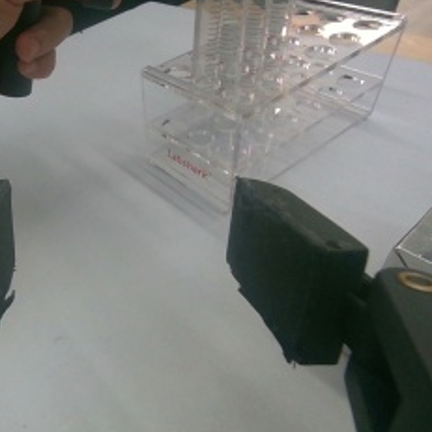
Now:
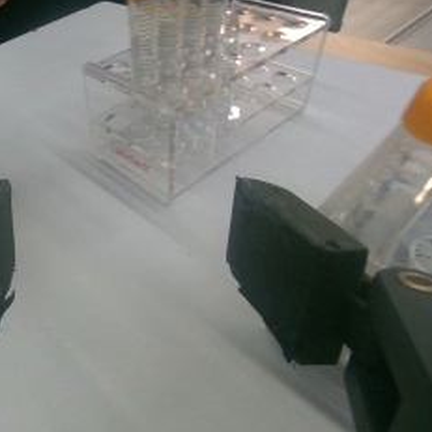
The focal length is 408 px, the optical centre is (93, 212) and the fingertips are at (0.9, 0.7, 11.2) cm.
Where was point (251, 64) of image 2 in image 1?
[320, 69]
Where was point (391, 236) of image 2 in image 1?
out of view
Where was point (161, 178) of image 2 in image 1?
[219, 186]
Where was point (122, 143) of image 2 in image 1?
[179, 148]
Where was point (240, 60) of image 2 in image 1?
[307, 64]
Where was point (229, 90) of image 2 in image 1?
[292, 95]
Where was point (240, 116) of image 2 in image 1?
[302, 122]
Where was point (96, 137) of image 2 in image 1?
[151, 142]
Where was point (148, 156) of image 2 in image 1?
[207, 162]
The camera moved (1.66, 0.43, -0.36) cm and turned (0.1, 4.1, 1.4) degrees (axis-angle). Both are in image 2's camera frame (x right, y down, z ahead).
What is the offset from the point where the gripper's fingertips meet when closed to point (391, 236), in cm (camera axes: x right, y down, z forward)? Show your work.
Same point in image 1: out of view, so can't triangulate
Estimated depth ≈ 13.4 cm
Right of the camera = (x − centre x) × depth / focal length = (391 − 93) × 13.4 / 408 = 9.8 cm
Down from the camera = (y − centre y) × depth / focal length = (236 − 212) × 13.4 / 408 = 0.8 cm
Offset = (right, down, depth) − fingertips = (9.8, 0.8, 13.4) − (0.9, 0.7, 11.2) = (8.9, 0.1, 2.2) cm
Between the fingers? no
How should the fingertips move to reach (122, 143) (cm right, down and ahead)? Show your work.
Same point in image 1: (179, 148)
Lens distortion: small
With the camera's turn undone = (179, 148) rotated by (-0.1, -4.1, -1.4) degrees = (147, 148)
Disparity in x = 147 − 122 = 25 px
Pixels from centre = 147 − 93 = 54 px
Depth = (focal length × move right − pixels from centre × move ahead) / disparity = (408 × 1.66 − 54 × (-0.36)) / 25 = (677.28 − (-19.44)) / 25 = 696.72 / 25 = 27.9 cm
Right of the camera = (x − centre x) × depth / focal length = (122 − 93) × 27.9 / 408 = 2.0 cm
Down from the camera = (y − centre y) × depth / focal length = (143 − 212) × 27.9 / 408 = -4.7 cm
Offset = (right, down, depth) − fingertips = (2.0, -4.7, 27.9) − (0.9, 0.7, 11.2) = (1.1, -5.4, 16.7) cm
Between the fingers? no
